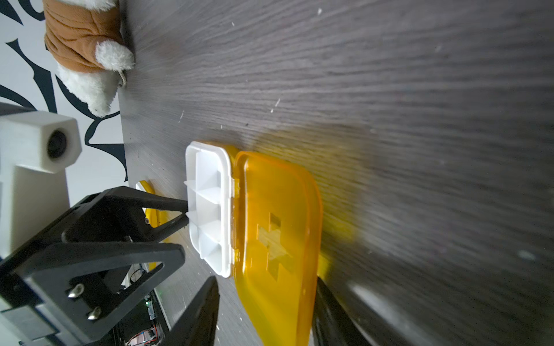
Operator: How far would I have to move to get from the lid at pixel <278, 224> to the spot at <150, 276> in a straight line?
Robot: About 106 millimeters.
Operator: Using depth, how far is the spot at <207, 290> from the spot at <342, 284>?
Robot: About 62 millimeters.
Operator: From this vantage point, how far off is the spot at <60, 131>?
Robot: About 128 millimeters.
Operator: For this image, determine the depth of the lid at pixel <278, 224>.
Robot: About 100 millimeters.
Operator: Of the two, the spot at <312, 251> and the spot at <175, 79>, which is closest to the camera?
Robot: The spot at <312, 251>.
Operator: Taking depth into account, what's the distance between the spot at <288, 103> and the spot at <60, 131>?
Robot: About 150 millimeters.
